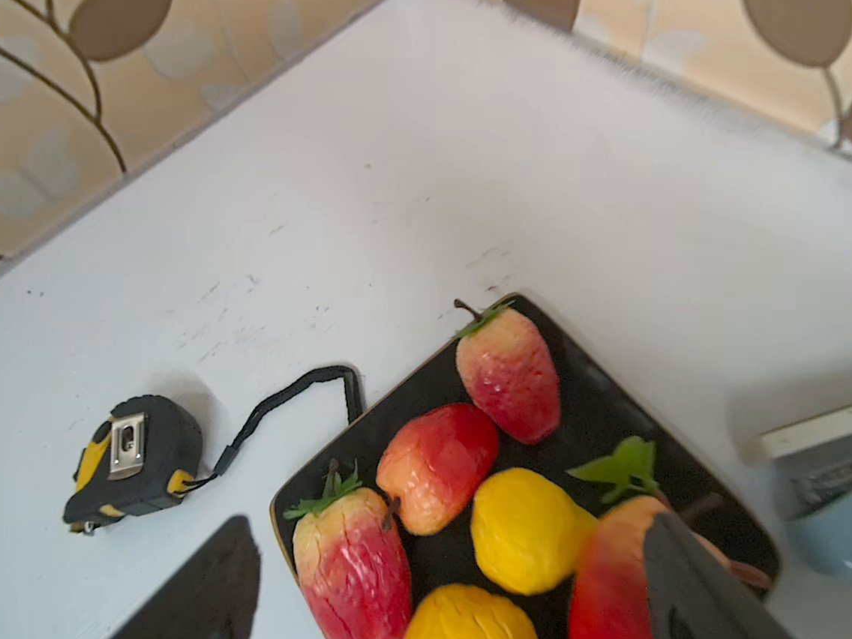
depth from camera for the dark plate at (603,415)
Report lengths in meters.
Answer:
Somewhere near 0.303 meters.
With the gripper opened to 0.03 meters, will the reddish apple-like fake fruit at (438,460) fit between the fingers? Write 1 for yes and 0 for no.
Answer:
0
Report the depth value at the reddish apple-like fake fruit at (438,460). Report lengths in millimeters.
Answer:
Maybe 262 millimeters.
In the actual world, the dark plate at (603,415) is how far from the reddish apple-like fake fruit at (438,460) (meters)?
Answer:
It's about 0.107 meters.
